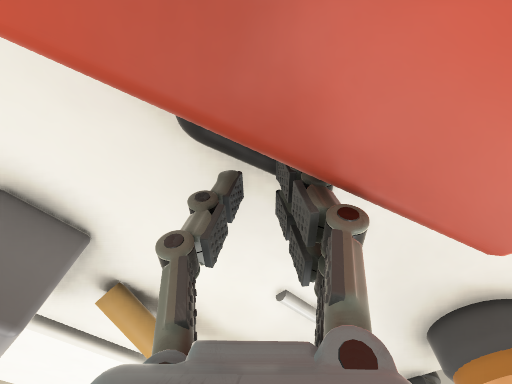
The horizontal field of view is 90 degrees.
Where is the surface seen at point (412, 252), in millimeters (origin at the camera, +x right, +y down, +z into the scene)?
(145, 56, 237)

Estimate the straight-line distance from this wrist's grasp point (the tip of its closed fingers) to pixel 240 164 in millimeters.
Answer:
49

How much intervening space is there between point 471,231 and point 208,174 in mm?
155

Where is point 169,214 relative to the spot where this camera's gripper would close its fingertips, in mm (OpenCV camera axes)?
(-75, 20, 71)

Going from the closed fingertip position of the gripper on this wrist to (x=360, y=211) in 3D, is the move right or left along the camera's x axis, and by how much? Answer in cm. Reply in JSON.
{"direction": "right", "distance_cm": 3.6}

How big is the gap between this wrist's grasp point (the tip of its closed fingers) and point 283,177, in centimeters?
2.0

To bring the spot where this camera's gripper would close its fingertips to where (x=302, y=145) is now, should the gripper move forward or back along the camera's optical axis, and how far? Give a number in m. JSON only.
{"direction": "back", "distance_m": 0.065}

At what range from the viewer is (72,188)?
20.4cm

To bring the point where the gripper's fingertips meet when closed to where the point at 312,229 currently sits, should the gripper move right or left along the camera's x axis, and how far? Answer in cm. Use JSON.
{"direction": "right", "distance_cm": 2.0}

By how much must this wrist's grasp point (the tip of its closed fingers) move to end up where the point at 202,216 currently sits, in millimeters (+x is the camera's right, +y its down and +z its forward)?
(-26, 12, -31)

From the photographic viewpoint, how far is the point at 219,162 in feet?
0.617

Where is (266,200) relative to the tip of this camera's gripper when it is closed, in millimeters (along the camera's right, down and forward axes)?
(7, 7, 61)

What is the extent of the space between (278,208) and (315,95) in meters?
0.089

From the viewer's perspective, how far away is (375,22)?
0.204 ft

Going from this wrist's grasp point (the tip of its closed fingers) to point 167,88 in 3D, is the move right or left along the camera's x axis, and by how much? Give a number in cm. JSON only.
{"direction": "left", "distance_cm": 2.7}

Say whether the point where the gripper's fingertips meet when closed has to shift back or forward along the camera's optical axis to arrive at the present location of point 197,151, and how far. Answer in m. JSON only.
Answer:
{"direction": "forward", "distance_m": 0.038}

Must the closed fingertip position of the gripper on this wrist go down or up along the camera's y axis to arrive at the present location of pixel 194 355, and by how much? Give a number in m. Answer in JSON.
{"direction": "down", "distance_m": 0.036}

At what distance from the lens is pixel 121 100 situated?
164 millimetres

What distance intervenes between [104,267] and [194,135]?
0.200m

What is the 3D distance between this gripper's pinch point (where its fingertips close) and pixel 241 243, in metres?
0.102
